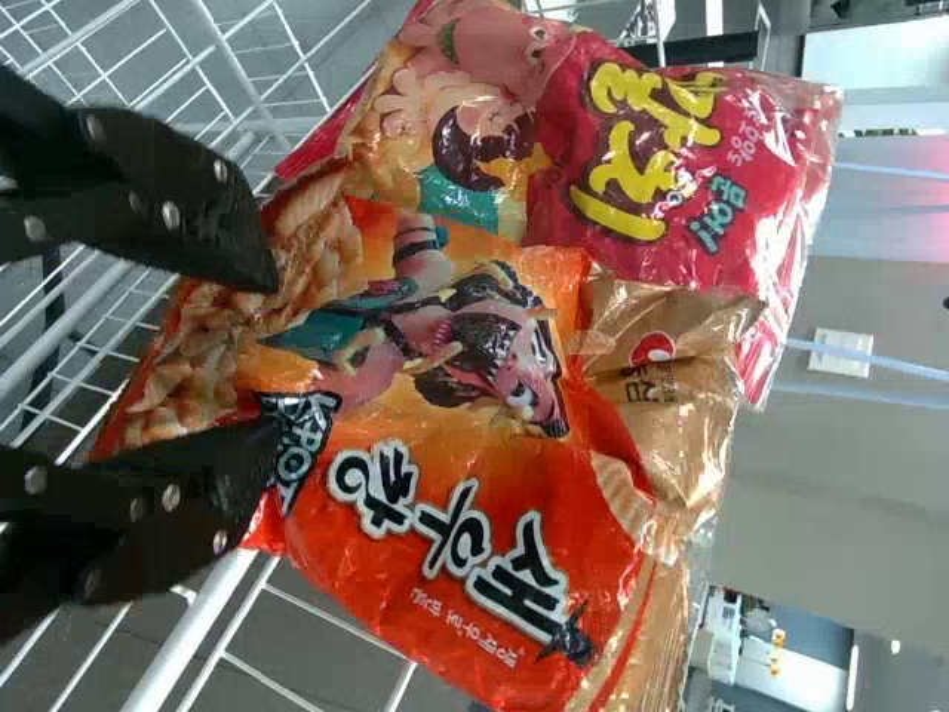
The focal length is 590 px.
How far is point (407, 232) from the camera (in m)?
0.21
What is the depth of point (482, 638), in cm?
16.4
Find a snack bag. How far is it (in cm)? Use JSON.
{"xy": [506, 416], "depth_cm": 17.7}
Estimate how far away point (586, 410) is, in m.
0.18
